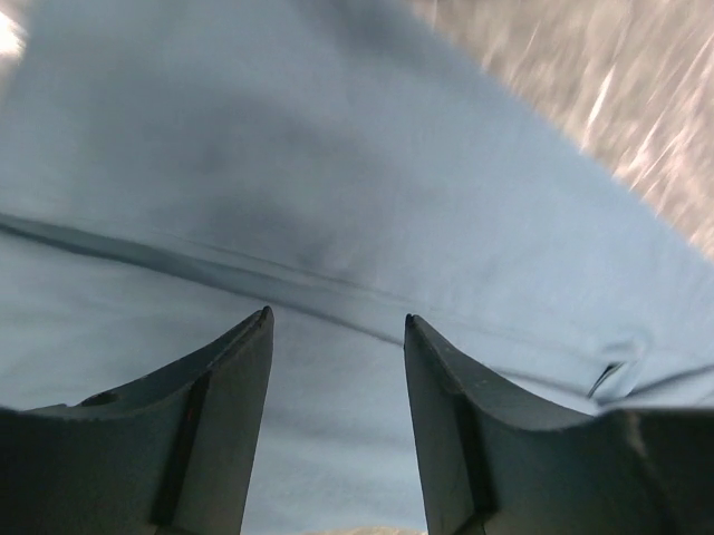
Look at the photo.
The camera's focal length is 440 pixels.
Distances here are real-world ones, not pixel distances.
pixel (455, 421) → pixel (135, 258) length: 139 millimetres
pixel (135, 258) farther than pixel (671, 454) by: 134 millimetres
pixel (668, 191) distance from lens: 315 millimetres
pixel (713, 139) behind pixel (624, 444) (depth): 287 millimetres
pixel (624, 444)–pixel (713, 139) distance: 393 millimetres
pixel (455, 421) distance from lens: 75 millimetres
